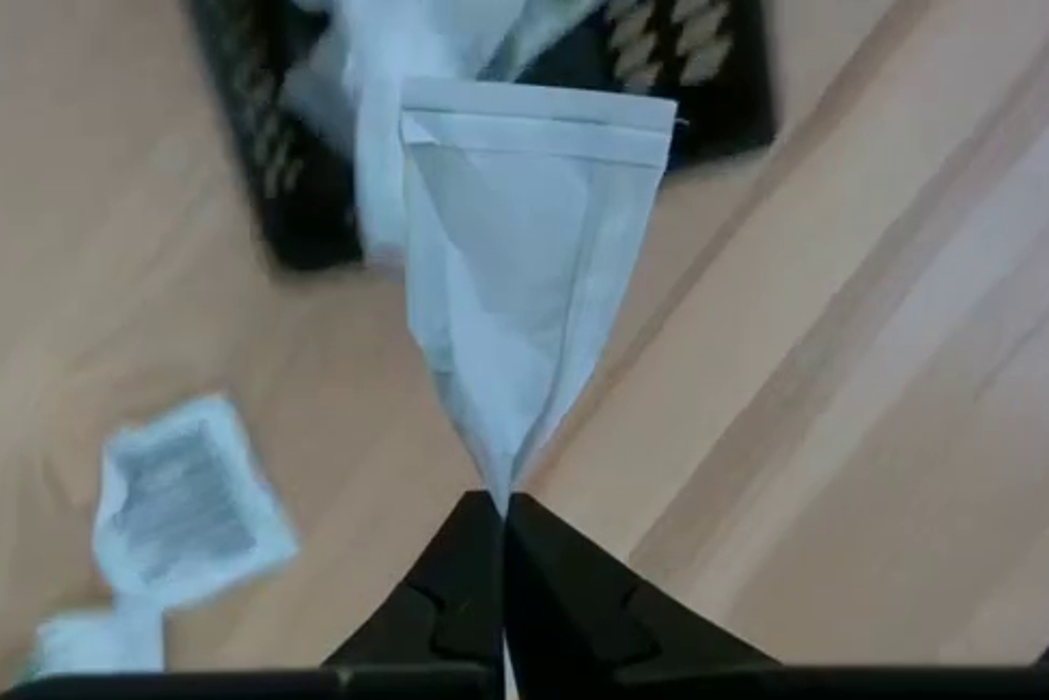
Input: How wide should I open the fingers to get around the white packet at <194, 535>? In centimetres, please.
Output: about 5.0 centimetres
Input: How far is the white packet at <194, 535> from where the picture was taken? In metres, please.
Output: about 0.198 metres
